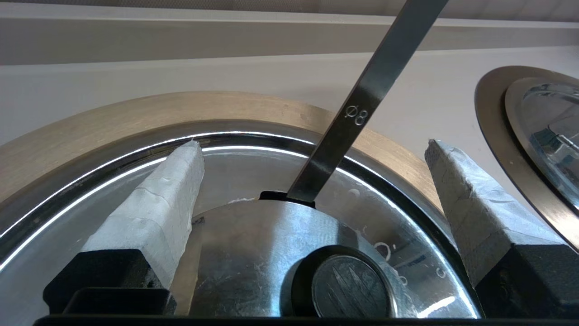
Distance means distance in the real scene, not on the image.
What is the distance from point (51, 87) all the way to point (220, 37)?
0.356 feet

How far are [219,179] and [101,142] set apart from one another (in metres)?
0.06

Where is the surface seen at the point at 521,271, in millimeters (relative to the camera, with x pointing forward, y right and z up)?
(74, 59, -27)

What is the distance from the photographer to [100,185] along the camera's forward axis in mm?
134

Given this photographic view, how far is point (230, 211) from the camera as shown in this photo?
0.14 metres

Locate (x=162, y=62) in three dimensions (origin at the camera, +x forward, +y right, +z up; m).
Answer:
(0.204, -0.088, 0.072)

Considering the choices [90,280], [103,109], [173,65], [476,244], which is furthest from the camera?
[173,65]

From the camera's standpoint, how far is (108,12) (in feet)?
0.58

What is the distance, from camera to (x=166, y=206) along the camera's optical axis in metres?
0.09

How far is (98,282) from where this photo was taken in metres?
0.07

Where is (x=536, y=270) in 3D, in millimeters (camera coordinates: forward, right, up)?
(70, 60, -25)

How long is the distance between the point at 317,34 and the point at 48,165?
0.20 metres

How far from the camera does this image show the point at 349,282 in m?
0.11

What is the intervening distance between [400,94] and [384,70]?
0.14 m

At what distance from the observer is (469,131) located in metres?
0.24

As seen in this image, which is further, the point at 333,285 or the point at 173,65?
the point at 173,65

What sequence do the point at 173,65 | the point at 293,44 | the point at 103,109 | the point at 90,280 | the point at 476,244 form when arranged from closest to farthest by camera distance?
the point at 90,280 → the point at 476,244 → the point at 103,109 → the point at 173,65 → the point at 293,44

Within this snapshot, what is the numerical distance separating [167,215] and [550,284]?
0.334 ft

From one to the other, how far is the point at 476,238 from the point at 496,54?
355mm

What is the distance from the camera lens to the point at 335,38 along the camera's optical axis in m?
0.25

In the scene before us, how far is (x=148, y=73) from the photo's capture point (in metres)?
0.19

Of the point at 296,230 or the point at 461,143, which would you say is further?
the point at 461,143

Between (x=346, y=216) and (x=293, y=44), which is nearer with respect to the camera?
(x=346, y=216)
